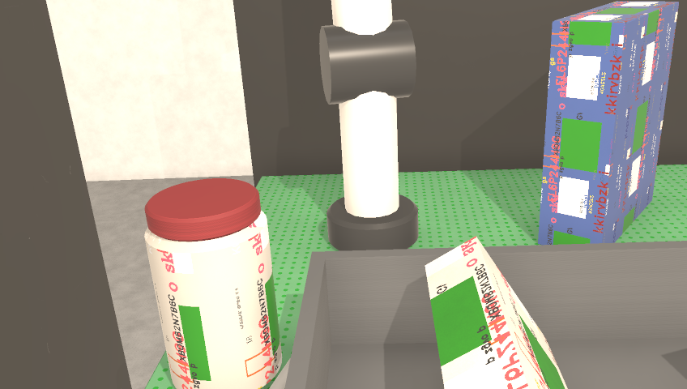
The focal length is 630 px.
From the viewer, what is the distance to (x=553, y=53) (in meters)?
0.534

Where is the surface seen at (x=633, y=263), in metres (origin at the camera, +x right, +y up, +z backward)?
(0.198, -0.047, -0.430)

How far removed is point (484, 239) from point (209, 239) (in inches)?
12.99

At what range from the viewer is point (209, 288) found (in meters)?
0.379

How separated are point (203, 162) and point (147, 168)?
0.855 feet

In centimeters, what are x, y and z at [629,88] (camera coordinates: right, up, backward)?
(24.4, 9.0, -53.5)

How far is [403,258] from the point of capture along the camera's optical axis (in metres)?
0.436

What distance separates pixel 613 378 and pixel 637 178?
0.268 meters

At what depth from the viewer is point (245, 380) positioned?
0.409 metres

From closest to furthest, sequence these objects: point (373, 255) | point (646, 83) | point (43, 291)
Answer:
point (373, 255) → point (646, 83) → point (43, 291)

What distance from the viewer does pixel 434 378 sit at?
0.423 meters

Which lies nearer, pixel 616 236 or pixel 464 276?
pixel 464 276

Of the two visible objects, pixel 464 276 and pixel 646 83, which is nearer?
pixel 464 276

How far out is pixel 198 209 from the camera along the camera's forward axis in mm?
379

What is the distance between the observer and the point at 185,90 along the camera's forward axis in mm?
2657

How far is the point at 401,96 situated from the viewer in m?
0.571

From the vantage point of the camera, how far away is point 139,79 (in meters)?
2.648

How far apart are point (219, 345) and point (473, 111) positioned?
0.490 metres

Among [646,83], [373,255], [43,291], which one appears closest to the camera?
[373,255]

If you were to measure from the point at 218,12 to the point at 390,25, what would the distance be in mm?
2137

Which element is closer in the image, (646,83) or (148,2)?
(646,83)

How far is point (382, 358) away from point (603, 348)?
0.155 metres

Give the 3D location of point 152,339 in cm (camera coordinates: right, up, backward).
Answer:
(-49.8, -37.8, -164.0)
